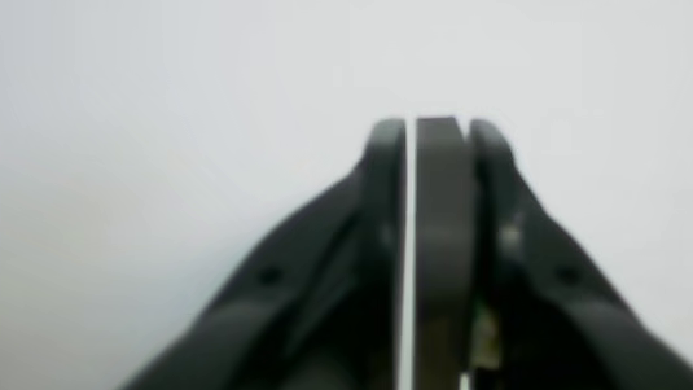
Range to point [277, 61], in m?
It's roughly 0.221 m from the lens.

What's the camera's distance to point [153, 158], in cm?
I'd estimate 26.6 cm.

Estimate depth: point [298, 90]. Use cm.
The camera is 21.8 cm from point [298, 90].

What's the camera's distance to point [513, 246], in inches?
Estimated at 3.4 in.

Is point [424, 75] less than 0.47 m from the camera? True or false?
True.

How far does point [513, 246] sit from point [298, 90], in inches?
About 5.5 in, straight-line.

